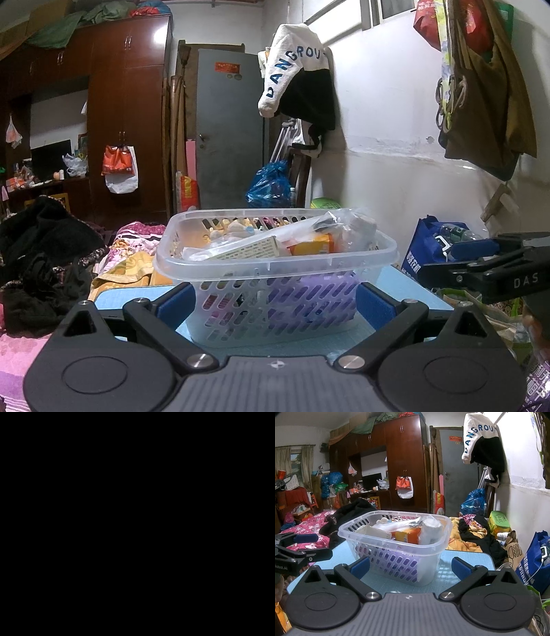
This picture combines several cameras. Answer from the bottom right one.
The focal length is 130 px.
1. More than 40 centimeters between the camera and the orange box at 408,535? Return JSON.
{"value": false}
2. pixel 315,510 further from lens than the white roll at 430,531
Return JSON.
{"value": true}
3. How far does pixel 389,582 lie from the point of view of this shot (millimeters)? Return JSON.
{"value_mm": 309}
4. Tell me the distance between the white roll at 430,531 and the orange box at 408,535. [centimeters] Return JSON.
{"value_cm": 6}
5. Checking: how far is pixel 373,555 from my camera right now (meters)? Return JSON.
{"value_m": 0.31}
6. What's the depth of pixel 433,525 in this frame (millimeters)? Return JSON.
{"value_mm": 260}
